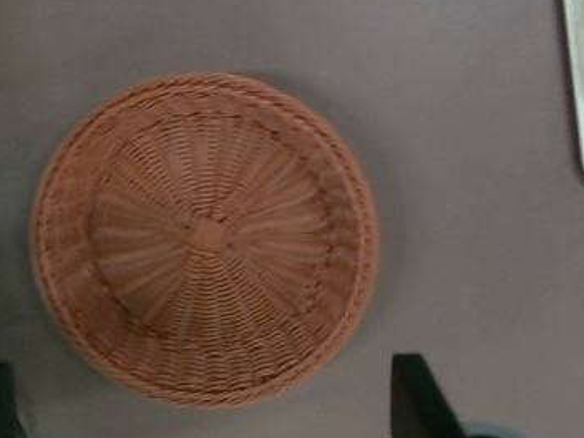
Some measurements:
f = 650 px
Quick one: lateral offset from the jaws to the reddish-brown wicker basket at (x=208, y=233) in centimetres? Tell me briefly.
6.1 cm left or so.
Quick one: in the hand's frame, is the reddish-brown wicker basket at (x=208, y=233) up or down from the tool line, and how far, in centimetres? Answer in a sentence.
The gripper should go 9.6 cm down.
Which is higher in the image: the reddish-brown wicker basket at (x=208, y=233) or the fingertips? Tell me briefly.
In the image, the reddish-brown wicker basket at (x=208, y=233) appears higher than the fingertips.
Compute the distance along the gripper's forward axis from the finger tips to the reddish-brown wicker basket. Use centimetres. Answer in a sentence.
That'd be 41.1 cm.
